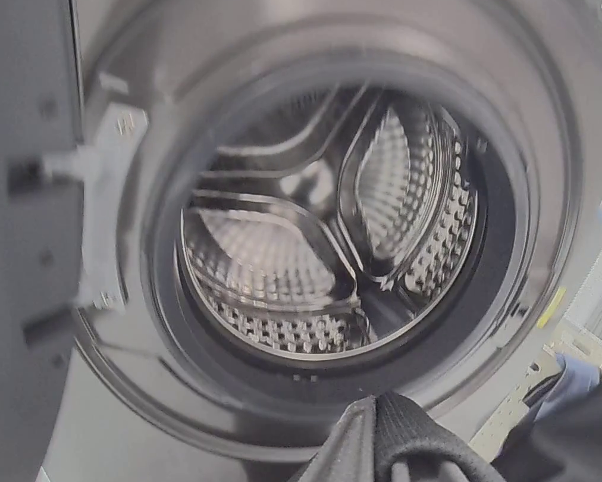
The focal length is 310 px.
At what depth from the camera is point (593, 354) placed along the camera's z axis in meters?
0.59

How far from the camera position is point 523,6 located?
0.15 metres

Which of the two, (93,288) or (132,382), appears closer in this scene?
(93,288)

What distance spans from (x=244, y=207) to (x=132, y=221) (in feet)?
1.01

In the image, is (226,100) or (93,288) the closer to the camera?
(226,100)

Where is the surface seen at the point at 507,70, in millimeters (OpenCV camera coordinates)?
(146, -128, 174)

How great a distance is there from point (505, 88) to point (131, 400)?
39.2 centimetres

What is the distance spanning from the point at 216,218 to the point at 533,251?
17.36 inches

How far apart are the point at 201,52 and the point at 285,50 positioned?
0.151 feet

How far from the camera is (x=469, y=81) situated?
0.17 m

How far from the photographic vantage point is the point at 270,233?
0.52 metres

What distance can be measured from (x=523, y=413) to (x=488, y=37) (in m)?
0.66

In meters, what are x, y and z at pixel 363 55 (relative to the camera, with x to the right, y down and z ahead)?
(0.032, -0.109, 0.161)

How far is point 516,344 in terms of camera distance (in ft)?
0.97

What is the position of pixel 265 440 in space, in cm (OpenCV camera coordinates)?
(-4.4, 20.4, 29.1)

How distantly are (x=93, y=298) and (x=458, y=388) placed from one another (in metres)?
0.37

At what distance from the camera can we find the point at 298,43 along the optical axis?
158 millimetres

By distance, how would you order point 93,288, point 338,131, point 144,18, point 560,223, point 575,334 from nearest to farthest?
1. point 144,18
2. point 93,288
3. point 560,223
4. point 338,131
5. point 575,334

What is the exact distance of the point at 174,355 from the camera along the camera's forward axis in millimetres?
232

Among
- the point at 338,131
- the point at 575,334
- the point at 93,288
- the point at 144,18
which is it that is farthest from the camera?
the point at 575,334

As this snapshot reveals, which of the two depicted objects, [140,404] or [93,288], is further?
[140,404]

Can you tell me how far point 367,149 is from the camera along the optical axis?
18.58 inches

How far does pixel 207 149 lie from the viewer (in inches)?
6.88
